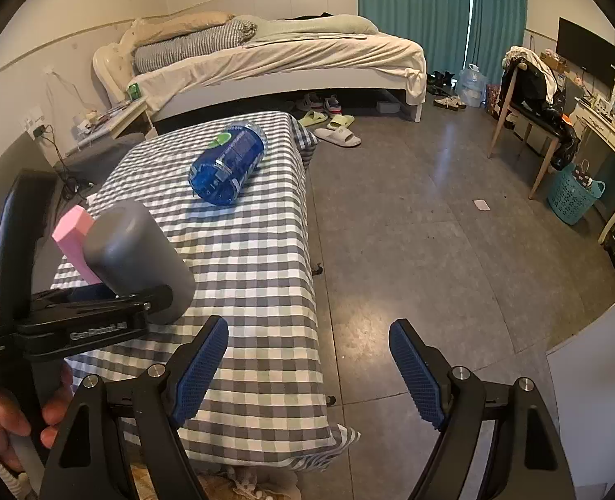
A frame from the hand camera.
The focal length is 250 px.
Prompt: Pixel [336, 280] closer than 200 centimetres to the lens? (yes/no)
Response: Yes.

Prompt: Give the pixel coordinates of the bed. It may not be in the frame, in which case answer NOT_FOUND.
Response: [289, 62]

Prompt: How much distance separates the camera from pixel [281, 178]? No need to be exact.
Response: Looking through the camera, pixel [281, 178] is about 33 centimetres away.

